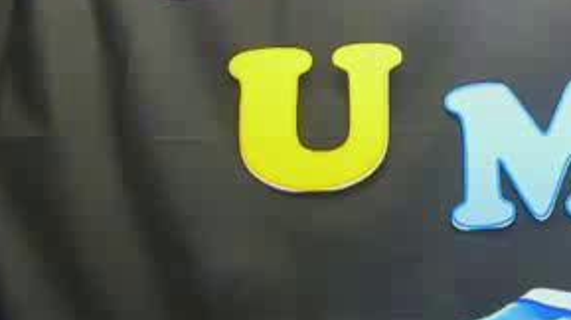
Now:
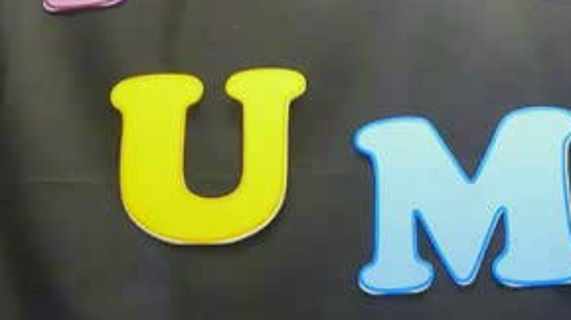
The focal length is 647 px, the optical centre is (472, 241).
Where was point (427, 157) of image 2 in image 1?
[507, 114]
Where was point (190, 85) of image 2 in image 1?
[300, 58]
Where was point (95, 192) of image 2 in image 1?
[216, 149]
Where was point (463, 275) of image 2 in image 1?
[540, 211]
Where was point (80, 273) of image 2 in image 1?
[202, 218]
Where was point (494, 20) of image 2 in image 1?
[556, 4]
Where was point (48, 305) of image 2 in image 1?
[172, 246]
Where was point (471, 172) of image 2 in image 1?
[544, 127]
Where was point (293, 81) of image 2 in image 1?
[390, 54]
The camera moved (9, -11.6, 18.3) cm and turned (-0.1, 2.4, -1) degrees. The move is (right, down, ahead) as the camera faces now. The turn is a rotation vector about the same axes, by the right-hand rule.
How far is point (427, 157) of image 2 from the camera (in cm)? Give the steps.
Match in image 1: (507, 114)
Lens distortion: too large to triangulate
Depth by eye ≈ 99.3 cm
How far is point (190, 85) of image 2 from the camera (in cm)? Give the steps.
Match in image 1: (300, 58)
Lens distortion: too large to triangulate
Depth by eye ≈ 95.5 cm
